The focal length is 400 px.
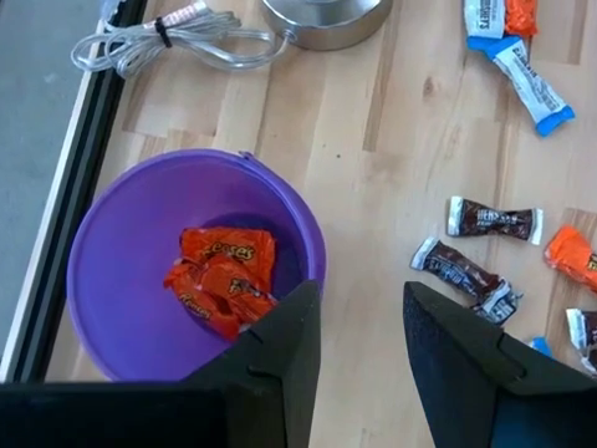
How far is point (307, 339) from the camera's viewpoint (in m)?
0.076

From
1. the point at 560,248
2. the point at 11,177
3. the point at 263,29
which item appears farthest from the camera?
the point at 11,177

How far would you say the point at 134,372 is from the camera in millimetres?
243

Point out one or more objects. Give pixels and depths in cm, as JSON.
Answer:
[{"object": "purple cup", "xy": [124, 274], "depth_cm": 28.3}]

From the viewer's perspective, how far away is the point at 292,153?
357 mm

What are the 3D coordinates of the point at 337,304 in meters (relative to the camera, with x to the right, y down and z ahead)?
(0.033, 0.067, 0.335)

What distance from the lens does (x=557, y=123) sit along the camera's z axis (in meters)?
0.321

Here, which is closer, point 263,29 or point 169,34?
point 169,34

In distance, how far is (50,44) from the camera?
1.378 meters

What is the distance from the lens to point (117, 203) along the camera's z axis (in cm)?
25.6

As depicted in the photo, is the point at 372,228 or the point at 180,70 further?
the point at 180,70

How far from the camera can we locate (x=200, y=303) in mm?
317

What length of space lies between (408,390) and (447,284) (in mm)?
91

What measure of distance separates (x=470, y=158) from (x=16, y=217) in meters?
1.401

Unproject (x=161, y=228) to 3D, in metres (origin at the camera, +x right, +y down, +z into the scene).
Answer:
(-0.102, 0.003, 0.308)

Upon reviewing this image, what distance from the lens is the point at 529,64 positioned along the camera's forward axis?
34.2 centimetres

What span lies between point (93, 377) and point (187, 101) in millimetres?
254

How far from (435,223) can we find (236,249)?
16.7cm
